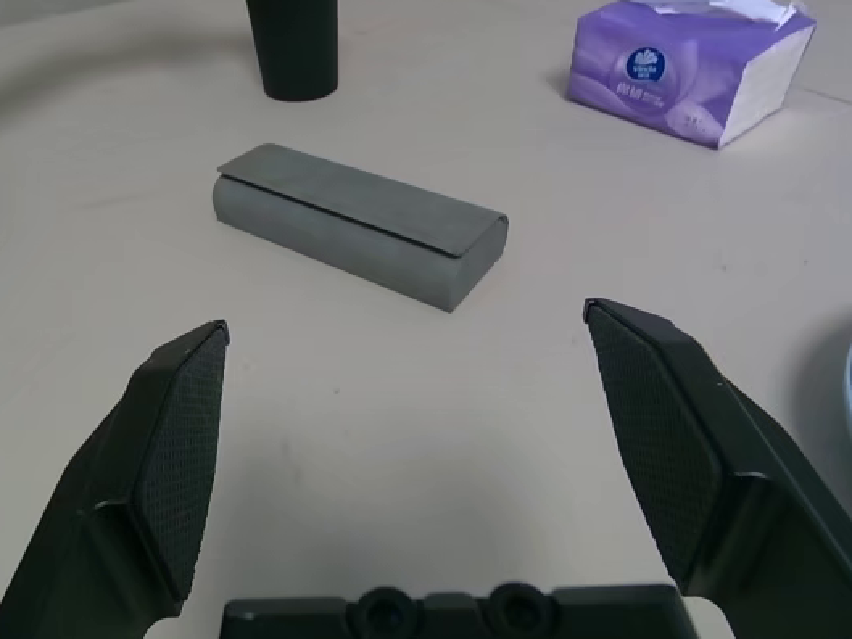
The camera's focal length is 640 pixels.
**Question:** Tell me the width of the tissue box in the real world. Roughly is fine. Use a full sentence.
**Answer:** The tissue box is roughly 80 millimetres across.

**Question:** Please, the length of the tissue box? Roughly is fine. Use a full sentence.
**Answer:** A ruler laid along the tissue box would read about 144 millimetres.

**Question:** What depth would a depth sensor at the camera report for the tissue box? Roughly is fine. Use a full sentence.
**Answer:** Along the camera's viewing axis, the tissue box is 394 millimetres out.

